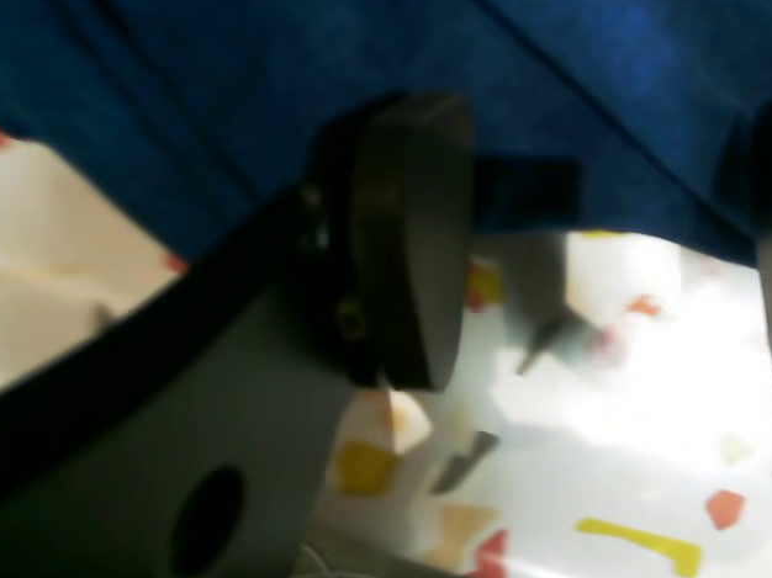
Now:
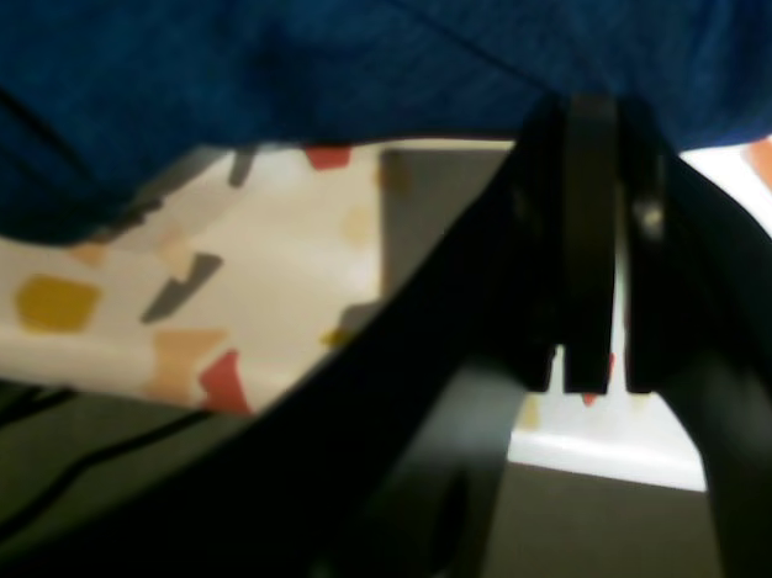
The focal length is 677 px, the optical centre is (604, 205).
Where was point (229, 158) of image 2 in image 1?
[520, 351]
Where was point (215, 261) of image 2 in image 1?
[492, 439]
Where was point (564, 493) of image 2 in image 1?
out of view
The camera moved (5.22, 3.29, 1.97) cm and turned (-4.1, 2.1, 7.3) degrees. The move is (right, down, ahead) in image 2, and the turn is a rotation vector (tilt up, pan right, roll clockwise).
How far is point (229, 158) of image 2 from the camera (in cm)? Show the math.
Match in image 1: (520, 351)
Lens distortion: small
Corrected for the turn = (520, 351) rotated by (4.1, -2.1, -7.3) degrees = (512, 313)
Disparity in x = 512 − 229 = 283 px
Pixels from centre = 512 − 604 = -92 px
Depth = (focal length × move right − pixels from centre × move ahead) ÷ disparity = (677 × 5.22 − (-92) × 1.97) ÷ 283 = (3533.94 − (-181.24)) ÷ 283 = 3715.18 ÷ 283 = 13.1 cm
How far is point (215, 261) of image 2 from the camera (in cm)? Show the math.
Match in image 1: (492, 439)
Lens distortion: small
Corrected for the turn = (492, 439) rotated by (4.1, -2.1, -7.3) degrees = (496, 401)
Disparity in x = 496 − 215 = 281 px
Pixels from centre = 496 − 604 = -108 px
Depth = (focal length × move right − pixels from centre × move ahead) ÷ disparity = (677 × 5.22 − (-108) × 1.97) ÷ 281 = (3533.94 − (-212.76)) ÷ 281 = 3746.7 ÷ 281 = 13.3 cm
